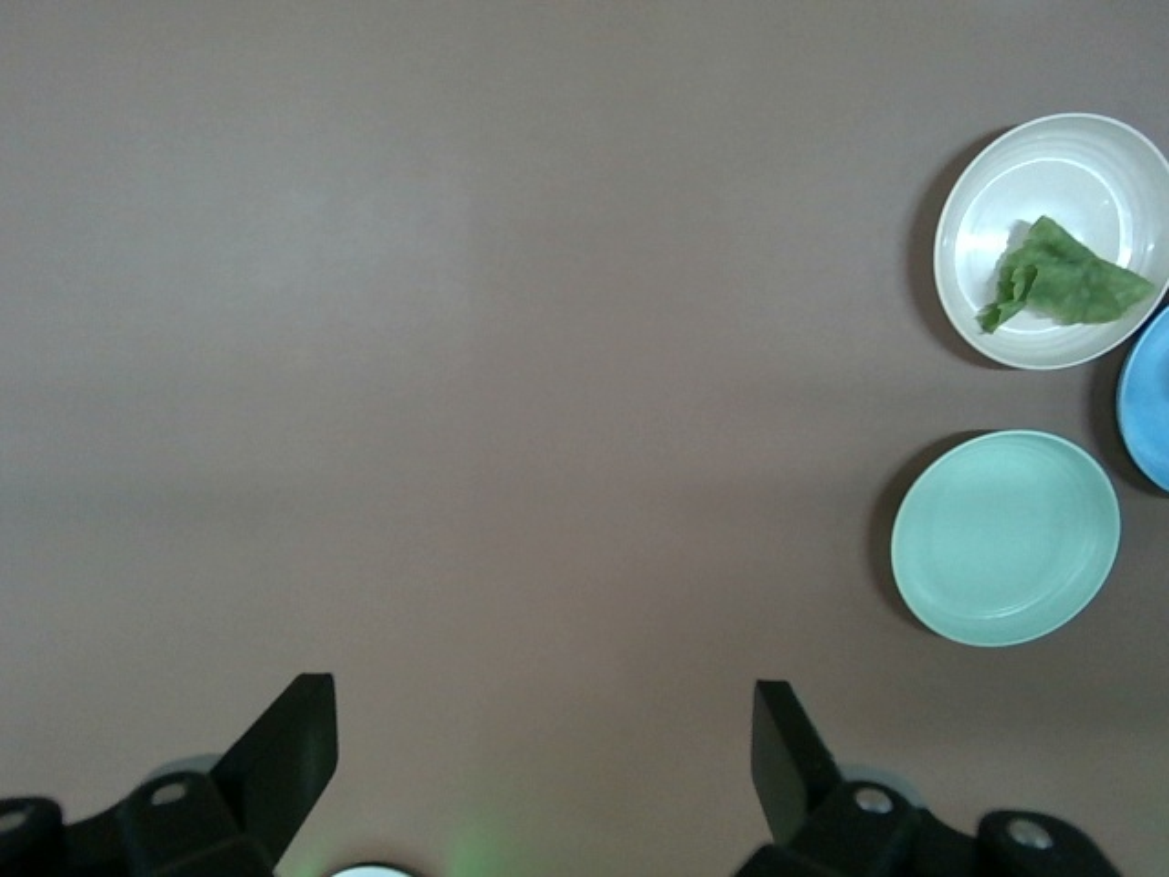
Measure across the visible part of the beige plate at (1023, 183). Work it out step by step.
True size ≈ 19.8 cm
Opposite edges: (1051, 116), (1051, 369)
Size in pixels = 369 - 116 = 253 px
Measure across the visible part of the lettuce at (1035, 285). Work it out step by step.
True size ≈ 9.5 cm
Opposite edges: (998, 262), (1095, 324)
Size in pixels = √((1095 - 998)² + (324 - 262)²) = 115 px
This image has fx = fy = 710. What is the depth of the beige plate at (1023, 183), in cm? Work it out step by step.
Distance from the camera = focal length × true size / size in pixels = 710 × 19.8 / 253 = 55.6 cm
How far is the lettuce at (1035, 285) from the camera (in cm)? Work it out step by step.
Distance from the camera = focal length × true size / size in pixels = 710 × 9.5 / 115 = 58.7 cm
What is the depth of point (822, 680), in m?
0.663
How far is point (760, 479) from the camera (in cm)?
62.4
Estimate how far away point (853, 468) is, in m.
0.622
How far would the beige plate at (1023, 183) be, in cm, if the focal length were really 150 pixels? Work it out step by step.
Distance from the camera = focal length × true size / size in pixels = 150 × 19.8 / 253 = 11.7 cm
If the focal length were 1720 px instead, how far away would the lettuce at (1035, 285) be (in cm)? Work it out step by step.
Distance from the camera = focal length × true size / size in pixels = 1720 × 9.5 / 115 = 142.1 cm
